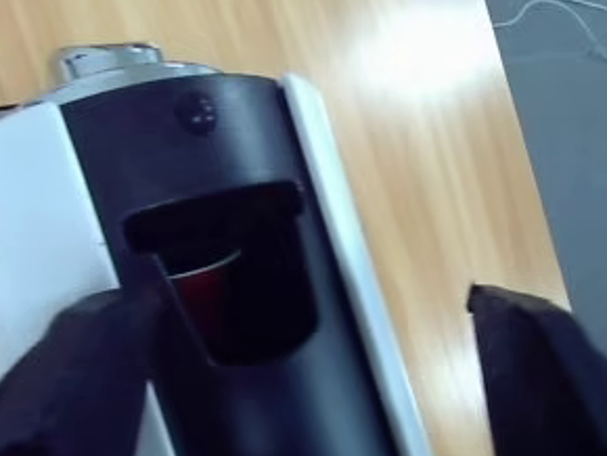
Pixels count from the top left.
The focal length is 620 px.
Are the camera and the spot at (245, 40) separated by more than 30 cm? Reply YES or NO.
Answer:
YES
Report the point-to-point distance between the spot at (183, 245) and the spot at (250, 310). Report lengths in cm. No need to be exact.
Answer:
Roughly 2 cm
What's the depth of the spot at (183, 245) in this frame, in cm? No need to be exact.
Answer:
Roughly 13 cm
